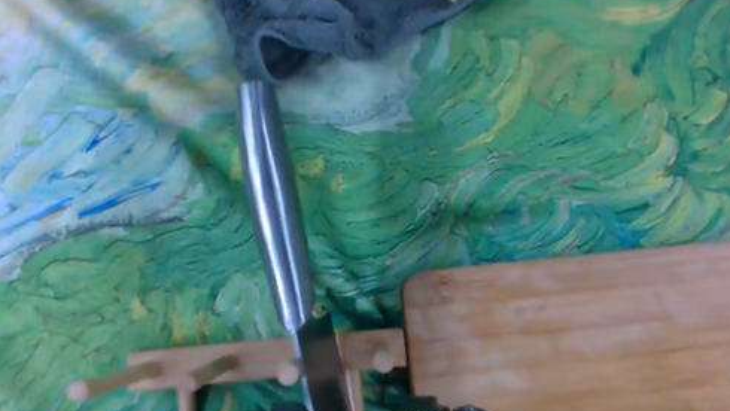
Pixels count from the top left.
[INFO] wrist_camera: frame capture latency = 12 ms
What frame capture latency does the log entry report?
The reported frame capture latency is 12 ms.
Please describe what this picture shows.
The picture shows a knife with a metal handle, a dark grey cloth, a wooden rack with pegs and a flat wooden board on a swirling, painterly patterned surface.
Which of the two, the steel-handled knife near (270, 210) or the point at (681, 227), is further from the camera?
the point at (681, 227)
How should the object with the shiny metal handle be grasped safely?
It should be held firmly by its handle, keeping clear of the blade.
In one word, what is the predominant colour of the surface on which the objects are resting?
Green
